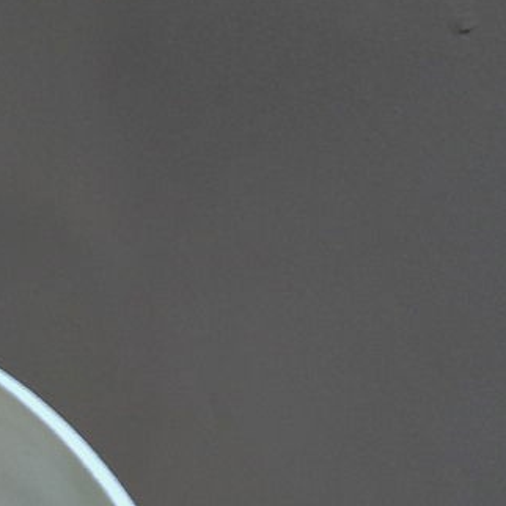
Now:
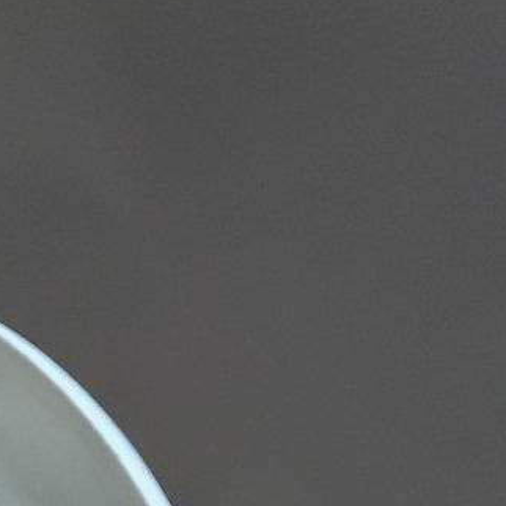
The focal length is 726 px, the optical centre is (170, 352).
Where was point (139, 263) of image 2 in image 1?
[94, 294]
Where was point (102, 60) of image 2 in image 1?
[84, 80]
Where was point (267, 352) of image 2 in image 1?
[214, 406]
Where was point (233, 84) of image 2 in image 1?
[214, 127]
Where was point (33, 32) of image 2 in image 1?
[16, 39]
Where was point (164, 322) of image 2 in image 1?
[112, 359]
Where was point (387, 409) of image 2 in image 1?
[326, 481]
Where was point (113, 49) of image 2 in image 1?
[97, 71]
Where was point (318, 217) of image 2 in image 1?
[282, 276]
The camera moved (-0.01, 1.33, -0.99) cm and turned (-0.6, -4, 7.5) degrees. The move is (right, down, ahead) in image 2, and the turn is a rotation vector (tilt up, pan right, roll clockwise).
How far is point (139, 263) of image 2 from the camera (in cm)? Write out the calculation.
Same point in image 1: (94, 294)
Lens distortion: small
Corrected for the turn = (94, 294) rotated by (0.6, 4, -7.5) degrees = (137, 294)
Disparity in y = 294 - 263 = 31 px
Pixels from centre = 294 - 352 = -58 px
Depth = (focal length · move down - pixels from centre · move ahead) / disparity = (726 · 1.33 - (-58) · (-0.99)) / 31 = (965.58 - 57.42) / 31 = 908.16 / 31 = 29.3 cm
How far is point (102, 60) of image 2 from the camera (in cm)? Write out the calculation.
Same point in image 1: (84, 80)
Lens distortion: small
Corrected for the turn = (84, 80) rotated by (0.6, 4, -7.5) degrees = (100, 84)
Disparity in y = 84 - 60 = 24 px
Pixels from centre = 84 - 352 = -268 px
Depth = (focal length · move down - pixels from centre · move ahead) / disparity = (726 · 1.33 - (-268) · (-0.99)) / 24 = (965.58 - 265.32) / 24 = 700.26 / 24 = 29.2 cm
